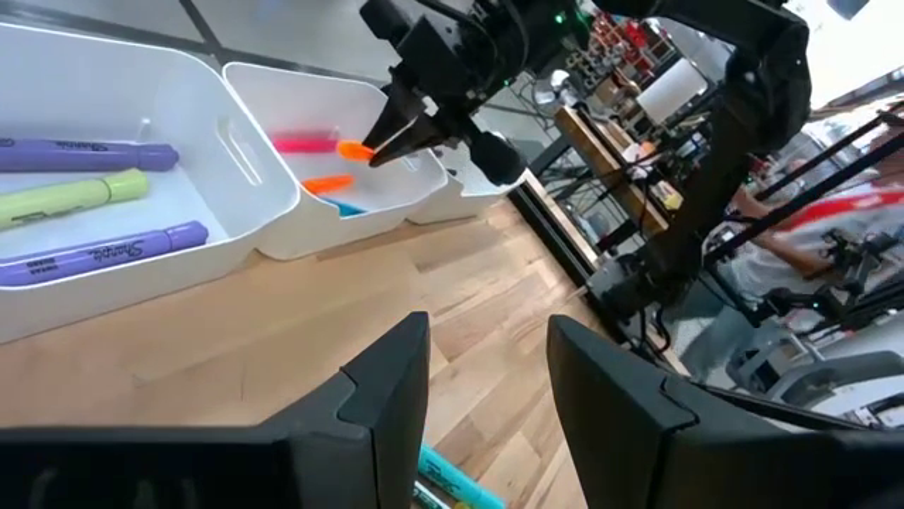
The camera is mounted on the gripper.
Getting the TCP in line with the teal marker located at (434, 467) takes 2.6 centimeters left and 20.1 centimeters down.
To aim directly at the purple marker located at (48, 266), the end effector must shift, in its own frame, down.
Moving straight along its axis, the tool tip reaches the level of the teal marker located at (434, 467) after 16.4 centimeters.
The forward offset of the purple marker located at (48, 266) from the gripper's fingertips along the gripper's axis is 12.0 centimeters.
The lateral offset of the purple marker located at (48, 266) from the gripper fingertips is 22.0 centimeters left.
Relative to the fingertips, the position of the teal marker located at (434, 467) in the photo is lower.
